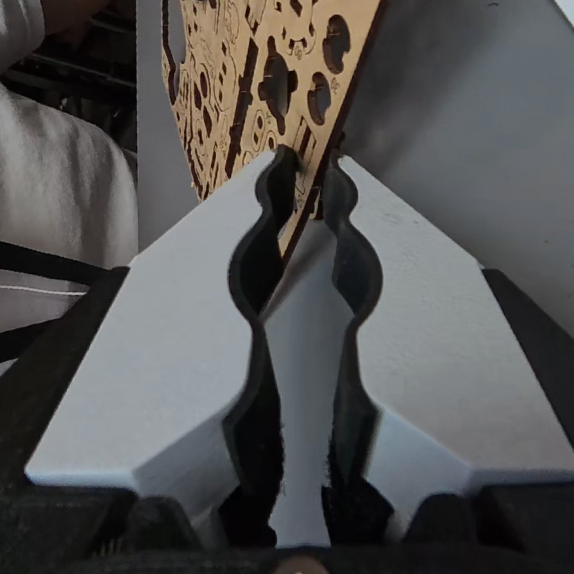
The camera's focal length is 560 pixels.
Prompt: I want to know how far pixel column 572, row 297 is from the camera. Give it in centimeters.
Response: 10.5 cm.

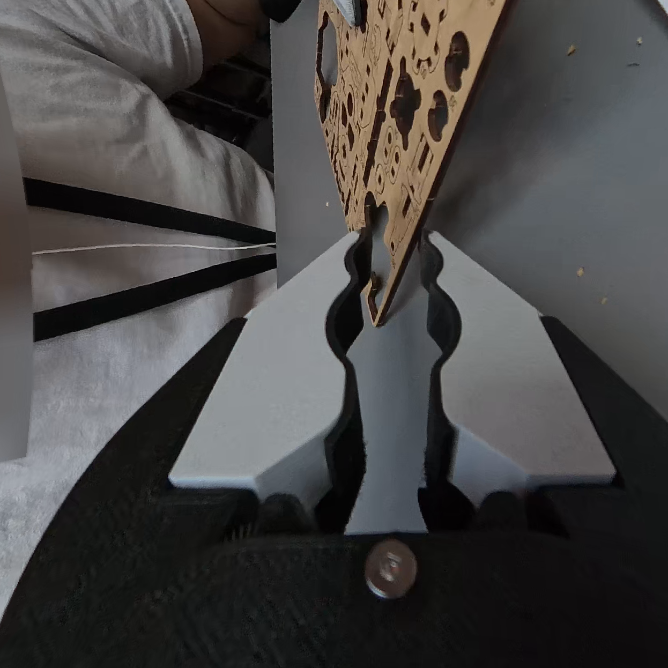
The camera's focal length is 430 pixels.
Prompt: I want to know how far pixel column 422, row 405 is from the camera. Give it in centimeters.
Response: 17.2 cm.

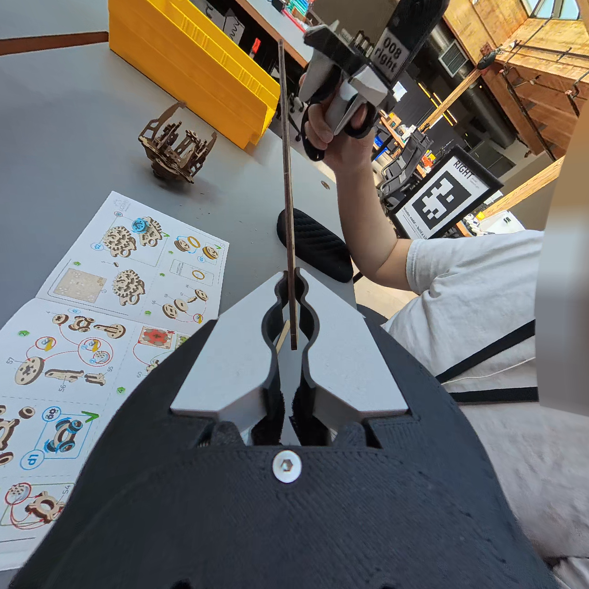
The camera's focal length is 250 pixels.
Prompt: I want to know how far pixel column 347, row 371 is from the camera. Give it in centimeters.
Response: 7.5 cm.

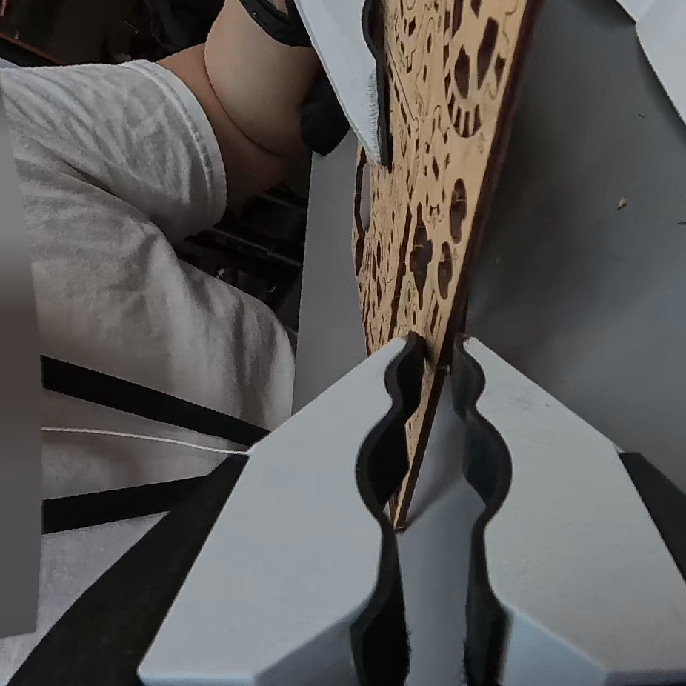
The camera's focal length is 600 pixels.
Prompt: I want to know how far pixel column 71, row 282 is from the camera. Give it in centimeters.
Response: 35.9 cm.

